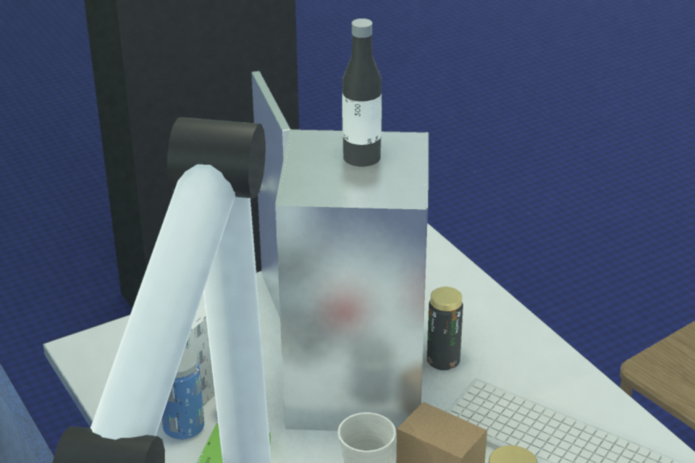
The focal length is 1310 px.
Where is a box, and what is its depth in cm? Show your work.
Location: (439, 438)
Opposite edges: (397, 432), (486, 432)
Span in pixels = 486 − 397 = 89 px
Real span ≈ 14.3 cm
Distance from the camera = focal length × real span / span in pixels = 1310 × 14.3 / 89 = 210.5 cm
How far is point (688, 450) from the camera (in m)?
2.16
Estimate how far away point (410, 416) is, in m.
2.12
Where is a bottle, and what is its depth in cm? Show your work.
Location: (362, 100)
Opposite edges: (361, 19), (361, 166)
Span in pixels = 166 − 19 = 147 px
Real span ≈ 23.7 cm
Distance from the camera = focal length × real span / span in pixels = 1310 × 23.7 / 147 = 211.2 cm
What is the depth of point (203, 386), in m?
2.24
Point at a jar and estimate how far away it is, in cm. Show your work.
Location: (444, 328)
Opposite edges: (442, 370), (447, 287)
Span in pixels = √((447 − 442)² + (370 − 287)²) = 83 px
Real span ≈ 15.4 cm
Distance from the camera = focal length × real span / span in pixels = 1310 × 15.4 / 83 = 243.1 cm
